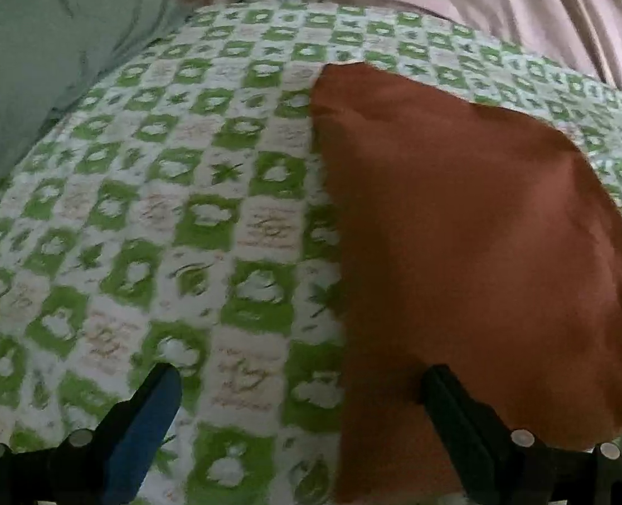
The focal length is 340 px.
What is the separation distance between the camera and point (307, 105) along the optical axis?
29.2cm

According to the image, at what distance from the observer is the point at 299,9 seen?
0.393 m

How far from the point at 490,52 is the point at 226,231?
44.9 centimetres

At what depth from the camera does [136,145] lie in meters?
0.258

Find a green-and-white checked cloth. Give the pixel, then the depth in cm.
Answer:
[175, 234], 20.8 cm

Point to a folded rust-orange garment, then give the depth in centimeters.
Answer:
(465, 256), 15.3 centimeters

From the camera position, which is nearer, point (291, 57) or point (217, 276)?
point (217, 276)

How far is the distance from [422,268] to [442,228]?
27 mm

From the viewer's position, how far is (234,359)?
164mm

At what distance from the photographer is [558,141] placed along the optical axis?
234mm

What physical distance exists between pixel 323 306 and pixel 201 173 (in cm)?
13.6

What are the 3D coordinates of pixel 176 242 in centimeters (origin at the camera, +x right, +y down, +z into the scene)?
(-8.4, -0.7, 20.4)

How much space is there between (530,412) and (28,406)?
260 mm

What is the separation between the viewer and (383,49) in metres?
0.351

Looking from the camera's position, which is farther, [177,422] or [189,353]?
[189,353]

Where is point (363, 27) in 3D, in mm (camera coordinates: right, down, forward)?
(70, -297, 380)

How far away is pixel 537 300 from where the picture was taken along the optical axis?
14.4 centimetres

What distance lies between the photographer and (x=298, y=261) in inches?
7.89

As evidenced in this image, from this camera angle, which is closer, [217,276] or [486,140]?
[217,276]
